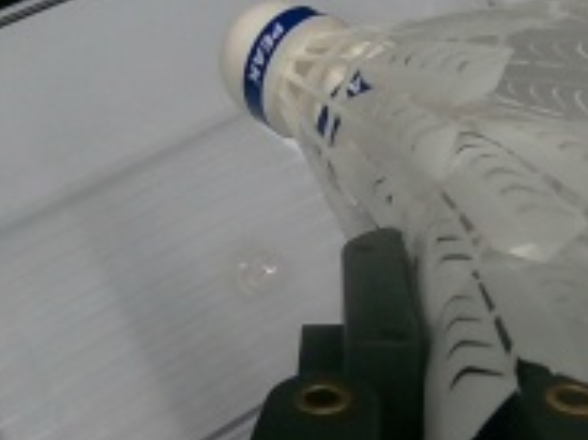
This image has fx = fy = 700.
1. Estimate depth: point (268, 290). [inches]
9.6 in
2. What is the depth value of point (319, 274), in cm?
24.5 cm
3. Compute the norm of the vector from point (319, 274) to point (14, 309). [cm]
10.8 cm
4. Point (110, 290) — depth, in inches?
9.9 in
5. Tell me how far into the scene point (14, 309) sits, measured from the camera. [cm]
25.2 cm
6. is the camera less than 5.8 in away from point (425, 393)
Yep
